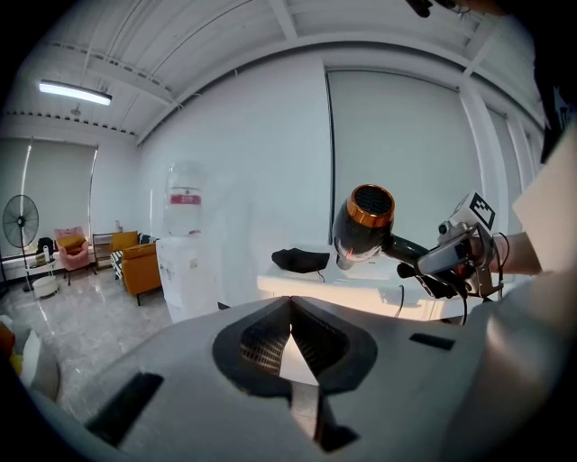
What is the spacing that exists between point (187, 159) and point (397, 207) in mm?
2139

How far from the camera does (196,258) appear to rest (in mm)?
743

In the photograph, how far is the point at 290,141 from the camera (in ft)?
2.981

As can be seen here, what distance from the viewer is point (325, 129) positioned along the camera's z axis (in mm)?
827

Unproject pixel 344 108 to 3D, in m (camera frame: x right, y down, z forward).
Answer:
(0.467, -1.021, 0.867)

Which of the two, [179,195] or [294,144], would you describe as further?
[294,144]

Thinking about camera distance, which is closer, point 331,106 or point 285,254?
point 285,254

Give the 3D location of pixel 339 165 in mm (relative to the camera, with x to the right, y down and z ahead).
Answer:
(366, -472, 903)

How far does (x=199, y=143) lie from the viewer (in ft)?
4.014

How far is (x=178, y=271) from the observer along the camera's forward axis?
62.8 cm

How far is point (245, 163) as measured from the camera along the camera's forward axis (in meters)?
1.032

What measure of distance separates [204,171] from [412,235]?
4.822 ft

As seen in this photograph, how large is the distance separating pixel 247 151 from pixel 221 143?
36.9 cm

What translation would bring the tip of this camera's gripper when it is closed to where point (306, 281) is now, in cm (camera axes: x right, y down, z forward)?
(4.7, 11.4, 31.2)

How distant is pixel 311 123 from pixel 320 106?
7.20 inches

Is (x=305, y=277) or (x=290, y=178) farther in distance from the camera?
(x=290, y=178)

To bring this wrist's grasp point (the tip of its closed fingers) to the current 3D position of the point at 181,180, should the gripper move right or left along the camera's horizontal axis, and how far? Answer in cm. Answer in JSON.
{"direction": "left", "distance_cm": 64.0}

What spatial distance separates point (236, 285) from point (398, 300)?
1172 mm

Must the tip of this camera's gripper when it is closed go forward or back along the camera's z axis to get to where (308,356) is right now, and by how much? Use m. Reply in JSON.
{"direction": "back", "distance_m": 0.033}

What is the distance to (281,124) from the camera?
92.5 cm

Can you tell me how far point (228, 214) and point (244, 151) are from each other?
560 millimetres

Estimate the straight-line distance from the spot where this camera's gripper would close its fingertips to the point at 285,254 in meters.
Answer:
0.528

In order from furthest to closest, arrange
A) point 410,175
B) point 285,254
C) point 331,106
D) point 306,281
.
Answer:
point 331,106 → point 410,175 → point 285,254 → point 306,281

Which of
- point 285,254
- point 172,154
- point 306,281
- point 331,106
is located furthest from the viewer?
point 172,154

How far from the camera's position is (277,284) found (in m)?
0.436

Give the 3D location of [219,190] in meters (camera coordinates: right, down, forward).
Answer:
(-0.627, -0.357, 1.125)

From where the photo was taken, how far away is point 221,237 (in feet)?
3.748
